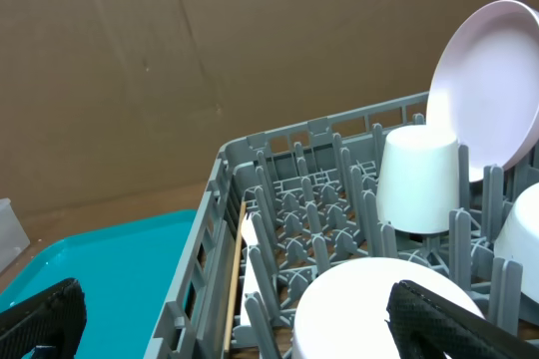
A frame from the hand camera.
Input: Does the teal tray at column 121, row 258 sit on the left-hand side of the gripper in this picture? Write 1 for yes and 0 for no.
Output: 1
Input: Looking down the gripper's axis, how far ahead of the tips is the teal tray?
Output: 0.324 meters forward.
